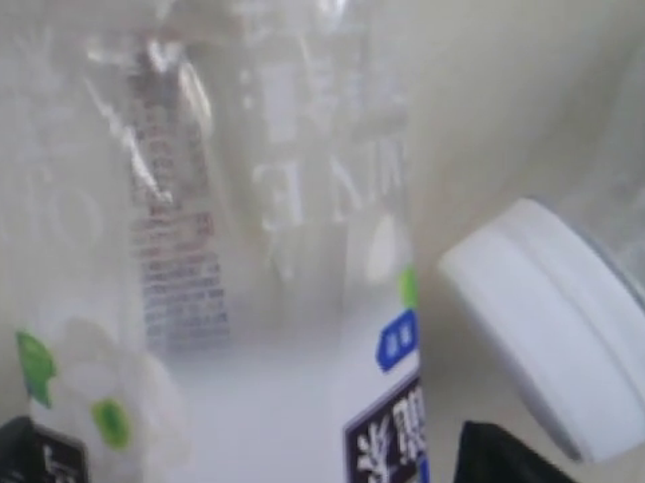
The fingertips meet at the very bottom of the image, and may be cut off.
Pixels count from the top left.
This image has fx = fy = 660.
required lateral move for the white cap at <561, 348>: Right.
